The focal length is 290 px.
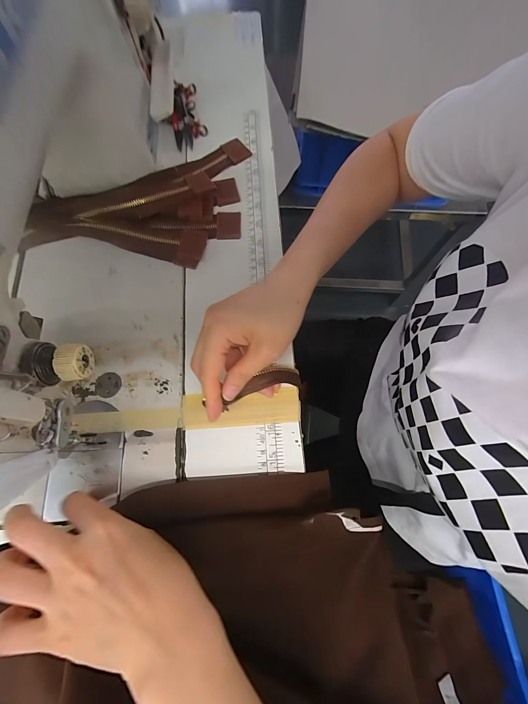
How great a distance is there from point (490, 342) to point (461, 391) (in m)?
0.03

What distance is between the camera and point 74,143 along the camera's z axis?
271 millimetres

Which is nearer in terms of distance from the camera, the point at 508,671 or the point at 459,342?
the point at 459,342

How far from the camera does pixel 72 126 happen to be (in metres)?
0.26

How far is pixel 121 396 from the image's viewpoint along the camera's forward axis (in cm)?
27.7

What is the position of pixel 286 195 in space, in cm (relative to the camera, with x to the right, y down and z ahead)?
(5.0, -33.9, 64.1)

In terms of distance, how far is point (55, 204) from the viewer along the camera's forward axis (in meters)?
0.31

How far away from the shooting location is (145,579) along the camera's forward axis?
175mm

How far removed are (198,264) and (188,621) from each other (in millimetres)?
286

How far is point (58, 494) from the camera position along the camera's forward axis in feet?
0.82

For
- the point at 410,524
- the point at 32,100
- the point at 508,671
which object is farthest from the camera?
the point at 508,671

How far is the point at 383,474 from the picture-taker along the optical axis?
37.4cm

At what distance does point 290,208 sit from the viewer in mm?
667

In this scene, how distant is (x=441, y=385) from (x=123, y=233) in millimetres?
322

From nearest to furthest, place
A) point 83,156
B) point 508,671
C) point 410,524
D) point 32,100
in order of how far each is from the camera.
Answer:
point 32,100 < point 83,156 < point 410,524 < point 508,671

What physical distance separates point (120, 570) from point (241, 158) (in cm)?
41.0

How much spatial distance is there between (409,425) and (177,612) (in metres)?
0.20

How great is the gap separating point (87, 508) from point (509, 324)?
0.29m

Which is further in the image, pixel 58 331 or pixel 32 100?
pixel 58 331

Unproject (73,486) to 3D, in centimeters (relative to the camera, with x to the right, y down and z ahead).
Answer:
(-16.3, 11.5, 25.3)

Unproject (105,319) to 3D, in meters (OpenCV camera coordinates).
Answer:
(-0.161, -0.033, 0.300)

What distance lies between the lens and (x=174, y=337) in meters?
0.29
